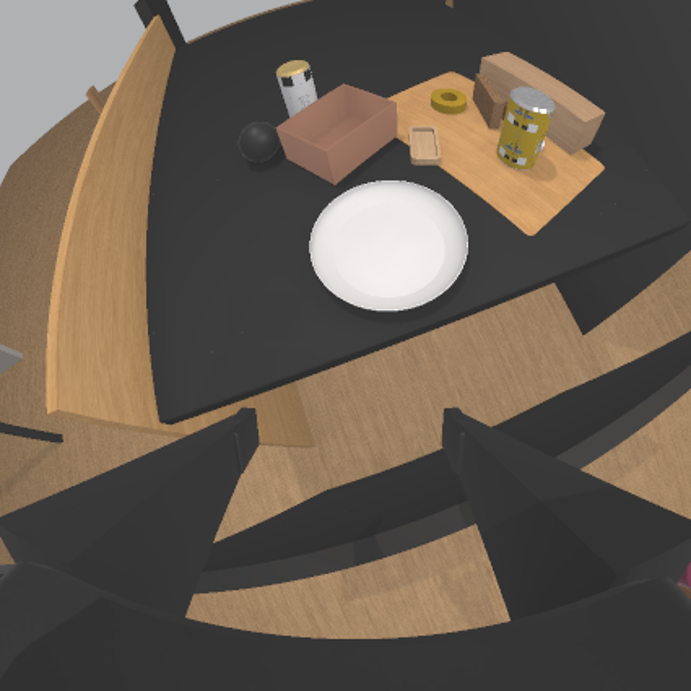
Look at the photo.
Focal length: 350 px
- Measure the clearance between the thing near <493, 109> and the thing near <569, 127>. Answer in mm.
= 20
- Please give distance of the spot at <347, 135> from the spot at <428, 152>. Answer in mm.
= 136
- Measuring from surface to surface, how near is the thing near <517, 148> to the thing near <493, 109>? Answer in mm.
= 43
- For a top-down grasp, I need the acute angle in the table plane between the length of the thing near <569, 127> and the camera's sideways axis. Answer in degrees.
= 56
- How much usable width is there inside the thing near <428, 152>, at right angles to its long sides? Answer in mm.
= 35
